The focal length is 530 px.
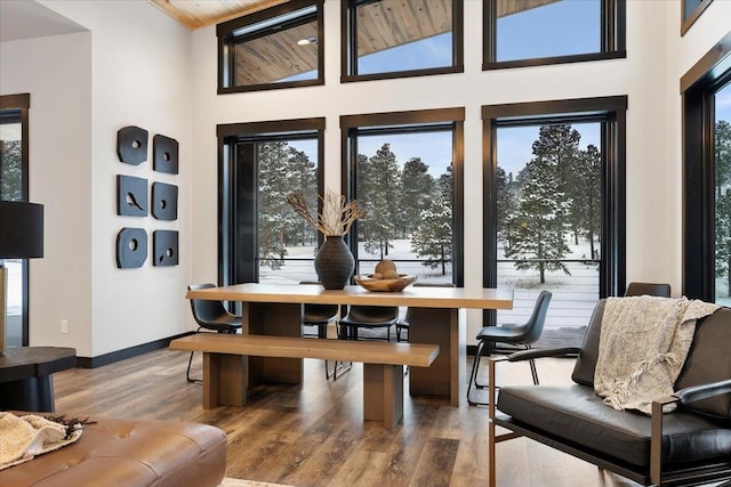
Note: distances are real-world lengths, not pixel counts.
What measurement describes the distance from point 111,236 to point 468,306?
3498 millimetres

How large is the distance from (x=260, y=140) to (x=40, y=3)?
2498 mm

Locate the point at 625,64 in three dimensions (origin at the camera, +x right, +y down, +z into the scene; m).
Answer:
(2.43, -1.68, 4.96)

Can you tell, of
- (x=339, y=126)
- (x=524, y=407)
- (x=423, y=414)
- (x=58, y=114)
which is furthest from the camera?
(x=339, y=126)

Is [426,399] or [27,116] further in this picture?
[27,116]

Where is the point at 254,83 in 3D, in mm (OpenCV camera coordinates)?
(-1295, -1859, 6160)

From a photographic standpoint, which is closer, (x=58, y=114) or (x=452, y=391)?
(x=452, y=391)

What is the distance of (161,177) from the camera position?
570 centimetres

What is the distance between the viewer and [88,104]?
4758 mm

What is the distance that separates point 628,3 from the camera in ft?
16.3

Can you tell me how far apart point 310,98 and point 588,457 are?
4.83 m

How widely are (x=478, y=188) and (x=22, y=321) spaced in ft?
15.0

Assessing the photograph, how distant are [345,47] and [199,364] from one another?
3.61 meters

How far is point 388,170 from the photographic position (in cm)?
574

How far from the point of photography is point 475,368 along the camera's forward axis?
3896 mm

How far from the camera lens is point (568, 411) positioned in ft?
6.73

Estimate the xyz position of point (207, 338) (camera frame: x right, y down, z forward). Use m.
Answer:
(-1.12, 0.67, 3.74)

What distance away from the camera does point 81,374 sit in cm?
453

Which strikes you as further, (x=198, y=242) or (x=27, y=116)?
(x=198, y=242)

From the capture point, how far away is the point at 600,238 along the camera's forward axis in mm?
5164

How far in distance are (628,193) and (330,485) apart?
157 inches

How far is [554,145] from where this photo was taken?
17.3 ft

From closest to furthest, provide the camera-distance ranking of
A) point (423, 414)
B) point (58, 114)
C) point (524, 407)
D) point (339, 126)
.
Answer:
point (524, 407) < point (423, 414) < point (58, 114) < point (339, 126)
